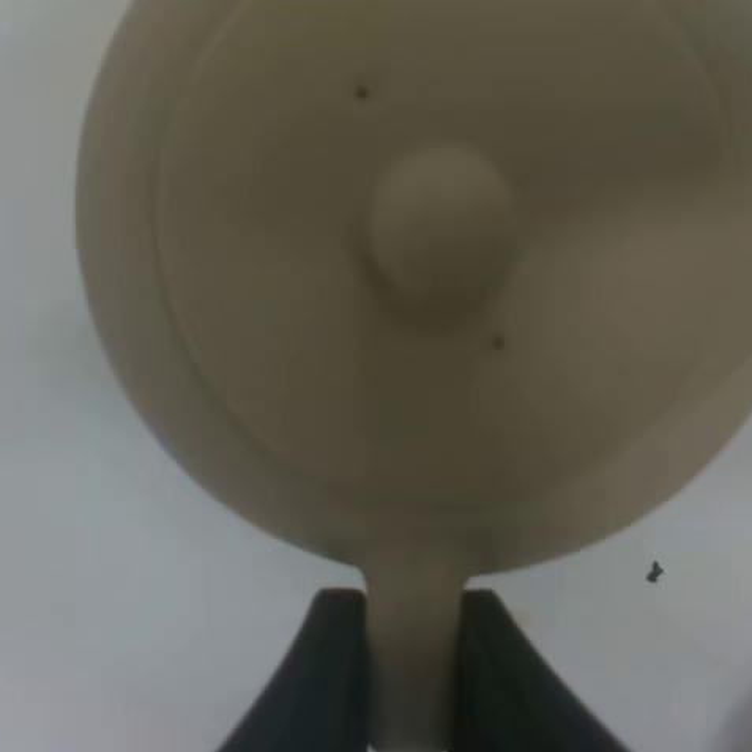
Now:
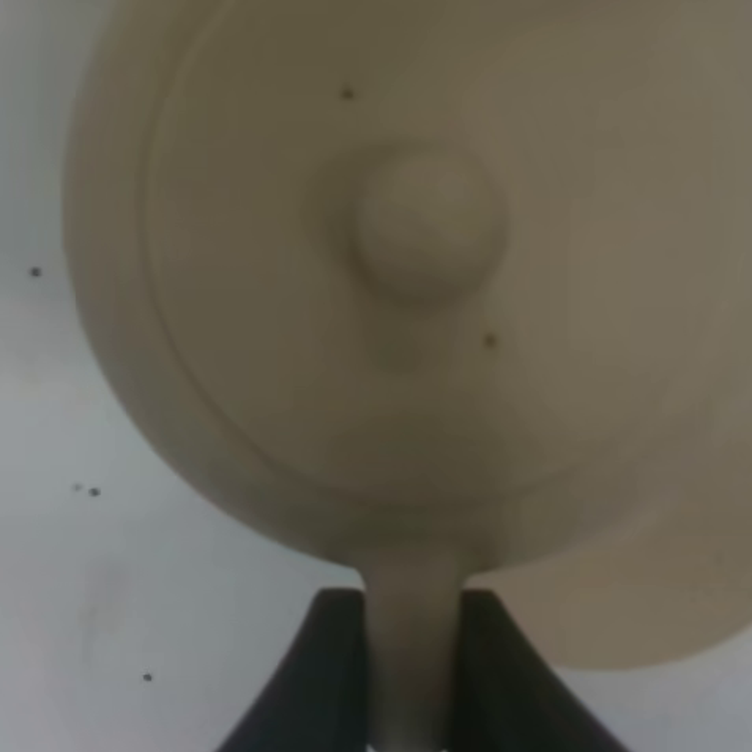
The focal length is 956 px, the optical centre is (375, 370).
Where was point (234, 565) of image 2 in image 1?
out of view
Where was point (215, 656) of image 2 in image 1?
out of view
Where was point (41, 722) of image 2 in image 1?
out of view
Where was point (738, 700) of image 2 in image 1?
out of view
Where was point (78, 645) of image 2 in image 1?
out of view
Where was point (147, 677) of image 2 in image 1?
out of view
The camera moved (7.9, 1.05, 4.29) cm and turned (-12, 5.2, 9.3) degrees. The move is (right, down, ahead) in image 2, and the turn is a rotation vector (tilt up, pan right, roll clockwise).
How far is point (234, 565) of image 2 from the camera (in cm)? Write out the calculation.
In image 1: out of view, so can't triangulate
Depth: about 28.8 cm
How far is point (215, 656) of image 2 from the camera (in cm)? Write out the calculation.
In image 1: out of view, so can't triangulate
Depth: about 29.9 cm
